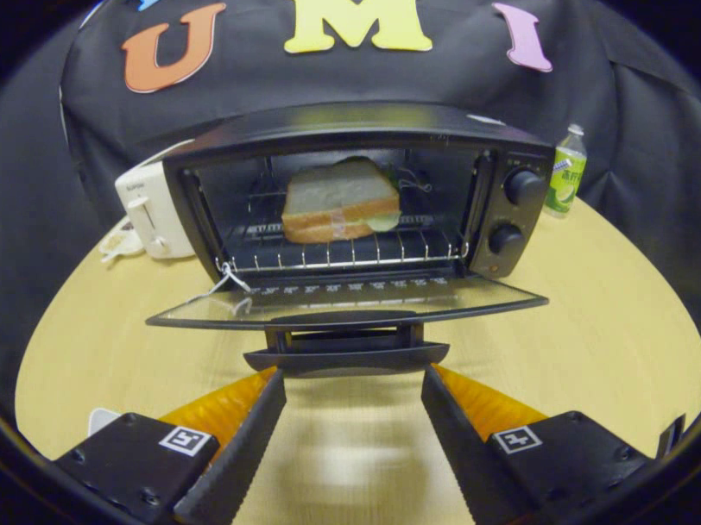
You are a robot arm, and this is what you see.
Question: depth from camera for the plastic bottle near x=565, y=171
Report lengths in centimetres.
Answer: 35 centimetres

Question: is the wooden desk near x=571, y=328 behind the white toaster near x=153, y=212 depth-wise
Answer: nope

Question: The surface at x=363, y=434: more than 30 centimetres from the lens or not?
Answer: nope

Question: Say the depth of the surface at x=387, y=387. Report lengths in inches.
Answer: 8 inches

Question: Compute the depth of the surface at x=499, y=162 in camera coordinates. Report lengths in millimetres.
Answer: 196 millimetres

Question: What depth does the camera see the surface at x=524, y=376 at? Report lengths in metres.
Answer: 0.19 metres

